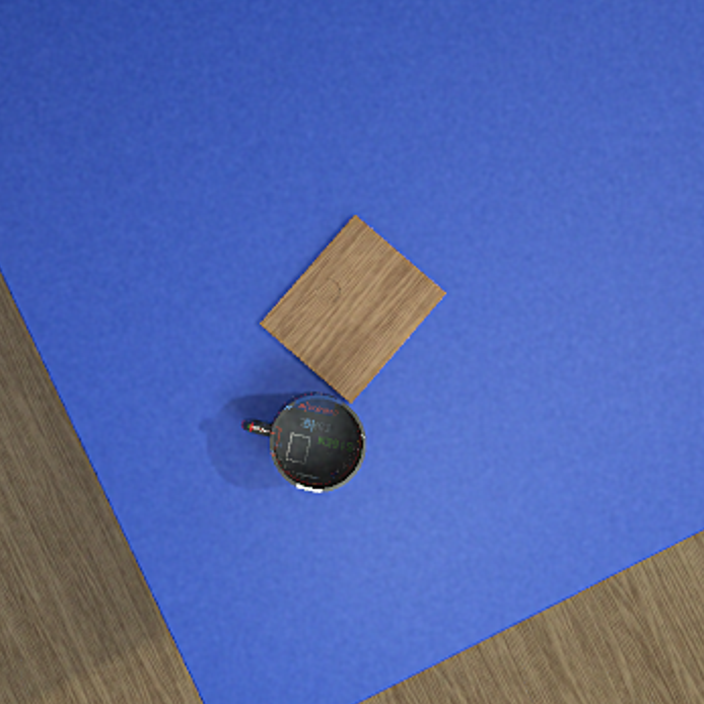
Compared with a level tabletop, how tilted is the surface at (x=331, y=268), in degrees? 1
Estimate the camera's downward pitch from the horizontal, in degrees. 86
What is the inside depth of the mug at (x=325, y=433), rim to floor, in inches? 3.7
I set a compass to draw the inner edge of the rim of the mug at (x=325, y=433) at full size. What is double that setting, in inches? 3.0
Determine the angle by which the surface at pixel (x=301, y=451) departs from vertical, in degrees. 90
